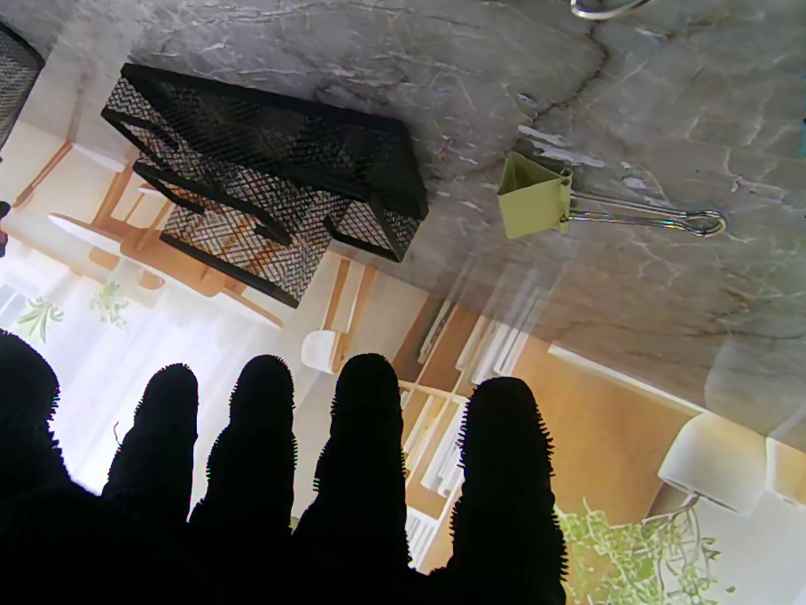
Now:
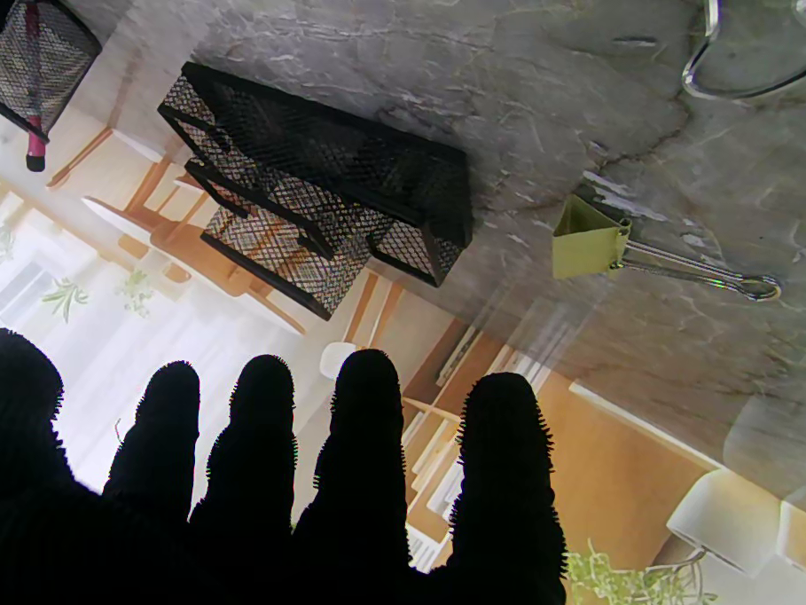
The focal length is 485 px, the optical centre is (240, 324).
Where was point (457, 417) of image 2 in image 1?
[444, 393]
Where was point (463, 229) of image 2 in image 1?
[416, 201]
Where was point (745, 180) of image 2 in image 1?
[671, 113]
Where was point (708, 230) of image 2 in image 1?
[646, 170]
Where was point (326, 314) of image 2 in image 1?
[294, 302]
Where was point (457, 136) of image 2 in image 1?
[393, 106]
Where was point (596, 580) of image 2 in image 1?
[595, 538]
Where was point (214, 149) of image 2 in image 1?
[162, 148]
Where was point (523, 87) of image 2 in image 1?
[445, 46]
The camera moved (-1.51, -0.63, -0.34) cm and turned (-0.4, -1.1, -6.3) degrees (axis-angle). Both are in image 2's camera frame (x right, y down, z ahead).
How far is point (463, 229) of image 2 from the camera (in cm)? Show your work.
Same point in image 1: (416, 201)
Lens distortion: small
Corrected for the turn = (416, 201) rotated by (0.4, 1.1, 6.3) degrees = (440, 217)
Parallax in x = 440 - 463 = -23 px
Pixels from centre = 440 - 240 = 200 px
Depth = (focal length · move right - pixels from centre · move ahead) / parallax = (485 · (-1.51) - 200 · (-0.34)) / (-23) = (-732.35 - (-68)) / (-23) = -664.35 / (-23) = 28.9 cm
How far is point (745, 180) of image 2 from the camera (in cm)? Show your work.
Same point in image 1: (671, 113)
Lens distortion: too large to triangulate
Estimated depth ≈ 15.2 cm
